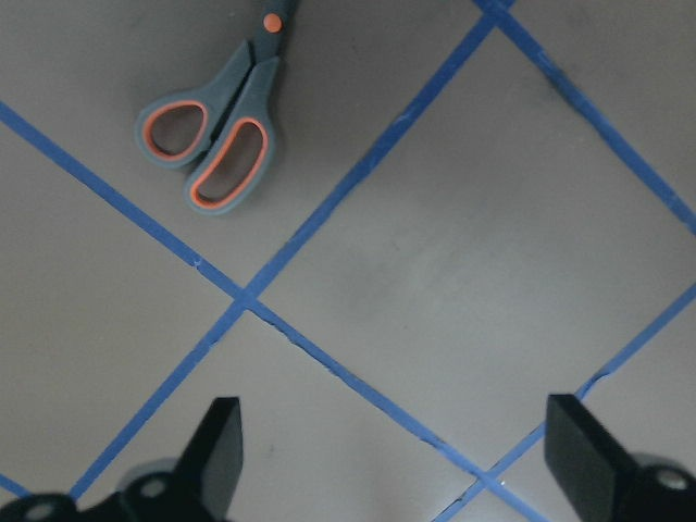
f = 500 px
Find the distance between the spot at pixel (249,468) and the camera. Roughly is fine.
The camera is 36cm from the spot at pixel (249,468).
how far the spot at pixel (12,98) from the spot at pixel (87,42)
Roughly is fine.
About 6cm, straight-line.
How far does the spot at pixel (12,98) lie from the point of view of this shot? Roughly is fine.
Approximately 30cm.
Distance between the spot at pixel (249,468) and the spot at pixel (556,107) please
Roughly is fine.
Straight line: 32cm.
